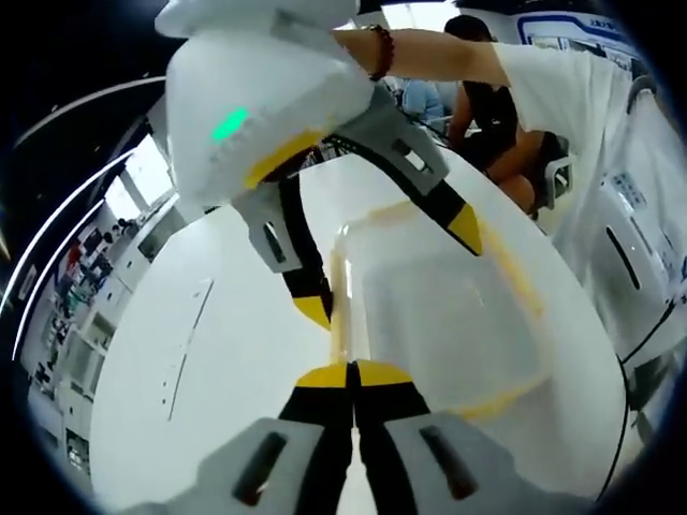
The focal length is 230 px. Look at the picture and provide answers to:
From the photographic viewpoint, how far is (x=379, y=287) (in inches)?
9.89

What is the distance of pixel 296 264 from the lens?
0.14 meters

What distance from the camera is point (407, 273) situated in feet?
0.82

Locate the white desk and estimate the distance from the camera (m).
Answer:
(215, 355), 0.250 m

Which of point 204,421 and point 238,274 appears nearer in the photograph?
point 204,421

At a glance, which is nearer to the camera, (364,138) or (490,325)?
(364,138)

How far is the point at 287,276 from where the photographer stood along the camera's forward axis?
0.470ft

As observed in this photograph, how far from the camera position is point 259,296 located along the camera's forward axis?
308mm

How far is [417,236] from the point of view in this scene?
0.948 feet

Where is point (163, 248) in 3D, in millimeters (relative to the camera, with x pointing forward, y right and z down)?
(767, -831, -36)

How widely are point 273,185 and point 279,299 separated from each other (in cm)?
20.8

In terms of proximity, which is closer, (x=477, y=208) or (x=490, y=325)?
(x=490, y=325)

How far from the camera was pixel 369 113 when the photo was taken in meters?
0.09

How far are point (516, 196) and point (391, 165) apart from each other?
74.3cm

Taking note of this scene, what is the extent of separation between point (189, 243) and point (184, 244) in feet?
0.15

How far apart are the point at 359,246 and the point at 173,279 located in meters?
0.52

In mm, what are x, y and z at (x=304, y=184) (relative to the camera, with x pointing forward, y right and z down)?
(571, -118, -192)

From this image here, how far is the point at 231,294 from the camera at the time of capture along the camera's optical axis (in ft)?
1.10
